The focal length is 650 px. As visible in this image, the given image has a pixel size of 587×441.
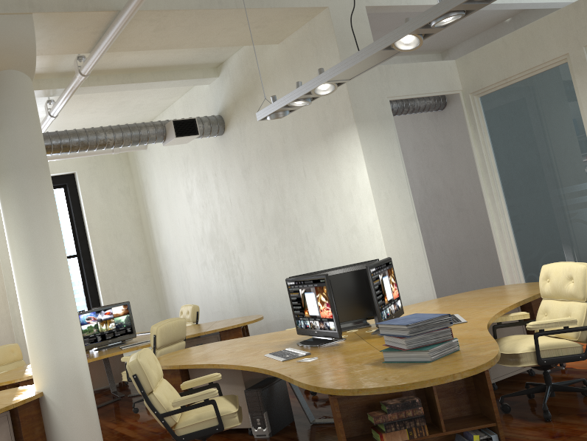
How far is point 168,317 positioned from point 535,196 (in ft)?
24.3

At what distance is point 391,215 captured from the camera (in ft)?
25.1

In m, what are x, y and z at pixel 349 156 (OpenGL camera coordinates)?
(0.62, 0.73, -7.76)

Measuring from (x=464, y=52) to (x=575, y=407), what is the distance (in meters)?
8.24

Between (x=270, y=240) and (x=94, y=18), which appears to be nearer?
(x=94, y=18)

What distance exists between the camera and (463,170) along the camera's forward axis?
12534 mm

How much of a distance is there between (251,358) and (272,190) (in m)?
4.15

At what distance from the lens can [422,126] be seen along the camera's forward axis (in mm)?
13129

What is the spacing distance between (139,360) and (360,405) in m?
1.59

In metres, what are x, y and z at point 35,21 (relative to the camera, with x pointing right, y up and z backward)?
(-2.42, 1.89, -5.88)

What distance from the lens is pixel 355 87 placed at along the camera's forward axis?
7668mm

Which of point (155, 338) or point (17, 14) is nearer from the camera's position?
point (17, 14)

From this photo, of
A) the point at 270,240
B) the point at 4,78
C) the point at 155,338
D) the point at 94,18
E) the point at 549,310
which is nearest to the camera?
the point at 549,310

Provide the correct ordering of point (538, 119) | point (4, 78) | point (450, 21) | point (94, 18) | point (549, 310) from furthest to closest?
point (538, 119) → point (94, 18) → point (4, 78) → point (549, 310) → point (450, 21)

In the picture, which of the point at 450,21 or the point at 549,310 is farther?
the point at 549,310

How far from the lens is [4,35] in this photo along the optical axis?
558cm

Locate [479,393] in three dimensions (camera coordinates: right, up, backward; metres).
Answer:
(1.05, -0.99, -3.98)

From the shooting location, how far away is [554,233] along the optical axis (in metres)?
8.03

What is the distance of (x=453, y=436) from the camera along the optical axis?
4.02 meters

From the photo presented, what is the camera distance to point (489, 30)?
11.7 metres

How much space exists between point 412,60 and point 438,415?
9.26 m

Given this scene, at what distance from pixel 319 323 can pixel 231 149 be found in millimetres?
5003

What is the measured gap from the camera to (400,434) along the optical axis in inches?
147
